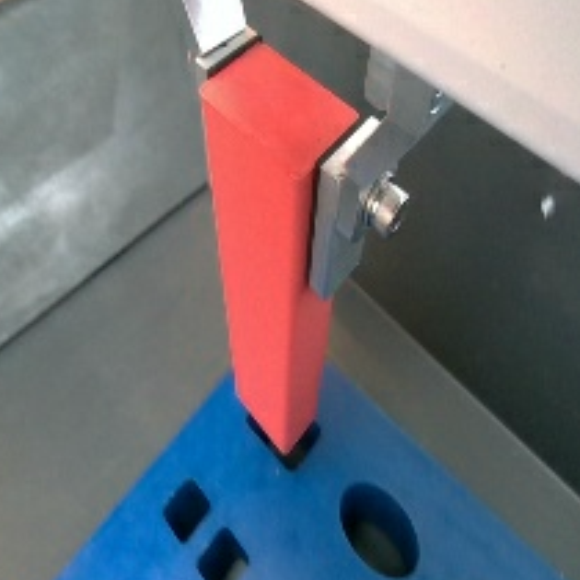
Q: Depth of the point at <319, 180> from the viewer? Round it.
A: 4 inches
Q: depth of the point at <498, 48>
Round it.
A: 3 inches
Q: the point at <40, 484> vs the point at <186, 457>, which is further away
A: The point at <40, 484>
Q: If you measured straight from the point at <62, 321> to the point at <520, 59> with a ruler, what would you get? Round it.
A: 16 inches
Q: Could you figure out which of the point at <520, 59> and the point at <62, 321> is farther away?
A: The point at <62, 321>
